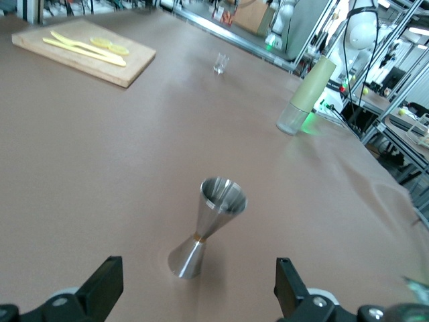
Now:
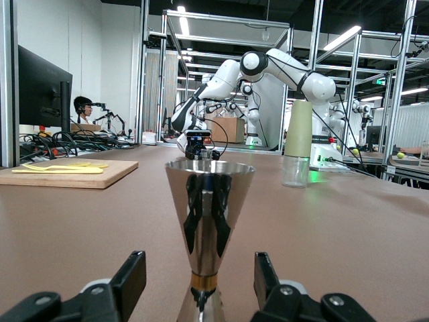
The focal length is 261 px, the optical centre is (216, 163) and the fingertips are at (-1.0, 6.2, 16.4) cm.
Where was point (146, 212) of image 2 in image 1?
[161, 131]
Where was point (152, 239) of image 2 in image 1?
[157, 173]
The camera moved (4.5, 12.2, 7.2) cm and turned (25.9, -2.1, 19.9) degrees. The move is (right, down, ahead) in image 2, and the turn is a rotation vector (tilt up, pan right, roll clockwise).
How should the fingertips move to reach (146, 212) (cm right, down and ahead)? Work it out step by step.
Same point in image 1: (161, 131)
Lens distortion: small
Without the rotation = (161, 131) rotated by (-25.9, 2.1, -19.9) degrees = (181, 271)
Shift in y = 271 − 212 = 59 px
Pixels from centre = 271 − 163 = 108 px
Depth = (focal length × move down − pixels from centre × move ahead) ÷ shift = (261 × 12.2 − 108 × 7.2) ÷ 59 = (3184.2 − 777.6) ÷ 59 = 2406.6 ÷ 59 = 40.8 cm
Right of the camera = (x − centre x) × depth ÷ focal length = (146 − 216) × 40.8 ÷ 261 = -10.9 cm
Down from the camera = (y − centre y) × depth ÷ focal length = (212 − 163) × 40.8 ÷ 261 = 7.7 cm
Offset = (right, down, depth) − fingertips = (-10.9, 7.7, 40.8) − (-1.0, 6.2, 16.4) = (-9.9, 1.5, 24.4) cm
Would closing now pinch that exact spot? no
